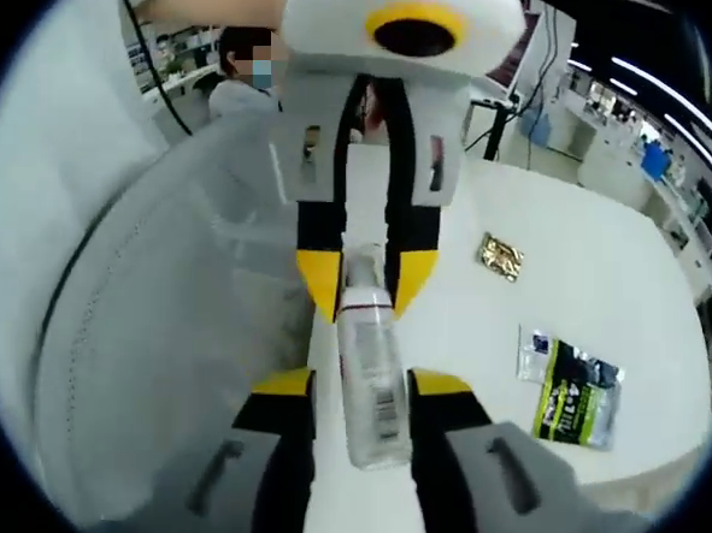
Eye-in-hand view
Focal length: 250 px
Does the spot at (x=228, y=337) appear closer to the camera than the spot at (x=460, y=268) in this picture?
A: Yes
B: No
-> A
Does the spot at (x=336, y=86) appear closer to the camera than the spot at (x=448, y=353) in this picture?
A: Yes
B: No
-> A
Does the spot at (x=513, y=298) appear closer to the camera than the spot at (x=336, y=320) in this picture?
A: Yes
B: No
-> B
